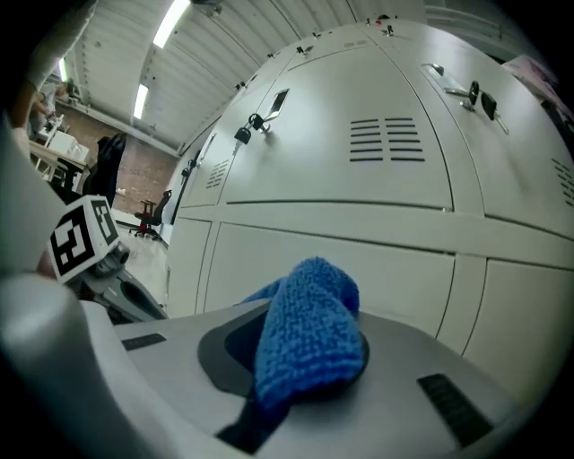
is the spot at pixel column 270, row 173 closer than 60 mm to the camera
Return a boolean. false
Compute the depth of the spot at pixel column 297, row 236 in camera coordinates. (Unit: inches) Roughly 4.8 in from the viewpoint.
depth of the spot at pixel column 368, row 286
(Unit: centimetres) Looks like 8.2 cm.
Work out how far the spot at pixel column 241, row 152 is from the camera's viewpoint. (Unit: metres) I'd estimate 0.219 m.
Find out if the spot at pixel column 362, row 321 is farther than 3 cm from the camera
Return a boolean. true
